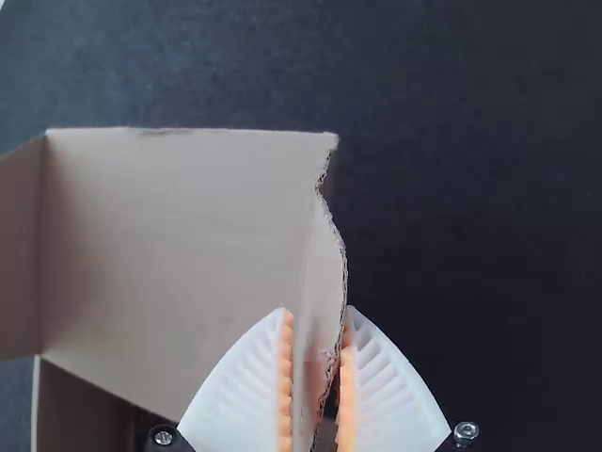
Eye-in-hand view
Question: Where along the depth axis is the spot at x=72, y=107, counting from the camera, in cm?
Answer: 40.6 cm

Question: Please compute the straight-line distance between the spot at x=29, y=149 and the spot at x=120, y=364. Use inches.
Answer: 4.8 in

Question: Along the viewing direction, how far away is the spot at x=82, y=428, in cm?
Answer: 28.1 cm

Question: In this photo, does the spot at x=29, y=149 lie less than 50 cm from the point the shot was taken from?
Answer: yes

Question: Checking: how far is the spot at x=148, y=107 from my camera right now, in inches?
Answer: 14.5 in

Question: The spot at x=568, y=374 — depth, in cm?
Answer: 23.1 cm

